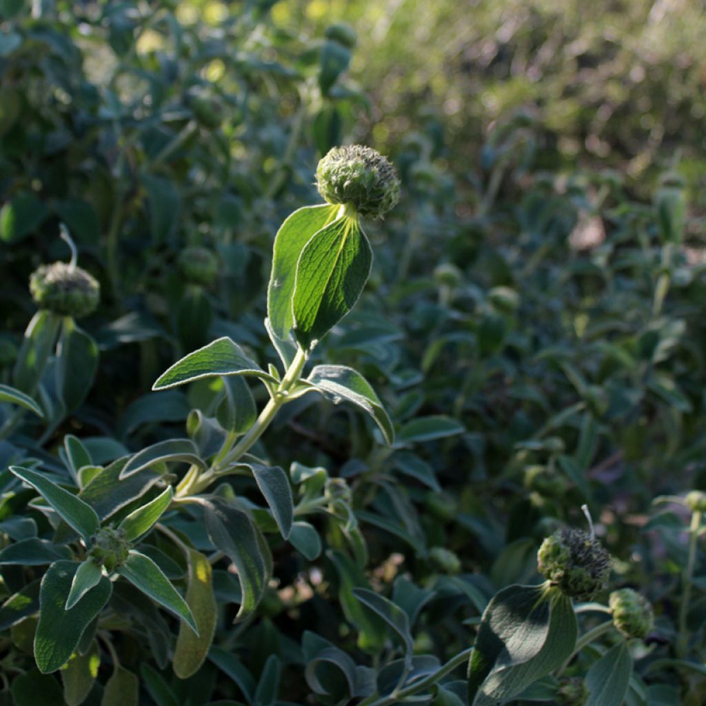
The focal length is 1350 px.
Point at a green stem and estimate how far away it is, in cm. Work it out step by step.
Pixel: (249, 437)
Endpoints: (177, 499), (305, 354)
Size in the image = √((305 - 177)² + (499 - 354)²) = 193 px
Actual size ≈ 7.8 cm
Depth = focal length · actual size / size in the image = 1350 · 7.8 / 193 = 54.6 cm
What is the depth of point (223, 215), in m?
0.820
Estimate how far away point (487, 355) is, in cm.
87.5
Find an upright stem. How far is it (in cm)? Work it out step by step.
Pixel: (688, 583)
Endpoints: (680, 656), (697, 509)
Size in the image = √((697 - 680)² + (656 - 509)²) = 148 px
Actual size ≈ 7.8 cm
Depth = focal length · actual size / size in the image = 1350 · 7.8 / 148 = 71.1 cm
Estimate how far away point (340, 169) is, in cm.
50.0
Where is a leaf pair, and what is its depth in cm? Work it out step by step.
Pixel: (316, 273)
Endpoints: (297, 341), (338, 207)
Size in the image = √((338 - 297)² + (341 - 207)²) = 140 px
Actual size ≈ 5.2 cm
Depth = focal length · actual size / size in the image = 1350 · 5.2 / 140 = 50.1 cm
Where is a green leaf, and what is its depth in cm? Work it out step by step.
Pixel: (288, 263)
Endpoints: (272, 331), (309, 206)
Size in the image = √((309 - 272)² + (331 - 206)²) = 130 px
Actual size ≈ 5.0 cm
Depth = focal length · actual size / size in the image = 1350 · 5.0 / 130 = 51.9 cm
